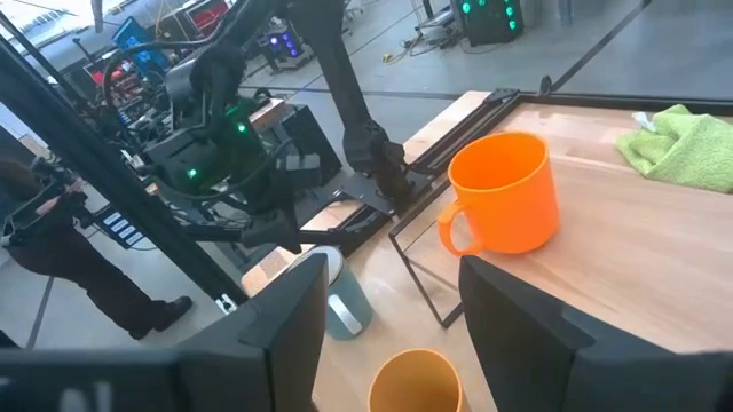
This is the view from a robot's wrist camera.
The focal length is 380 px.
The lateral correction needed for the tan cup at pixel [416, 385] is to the right.
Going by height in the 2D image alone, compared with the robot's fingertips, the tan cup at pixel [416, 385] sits lower.
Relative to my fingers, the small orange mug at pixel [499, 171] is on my right.
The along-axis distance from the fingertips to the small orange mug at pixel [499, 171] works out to 0.263 meters.
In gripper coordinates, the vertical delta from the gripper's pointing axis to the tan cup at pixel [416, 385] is 0.236 meters down.
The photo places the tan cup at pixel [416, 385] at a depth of 0.363 meters.
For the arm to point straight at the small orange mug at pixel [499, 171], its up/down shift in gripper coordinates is 0.043 meters down.
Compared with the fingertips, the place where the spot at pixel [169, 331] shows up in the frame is lower.
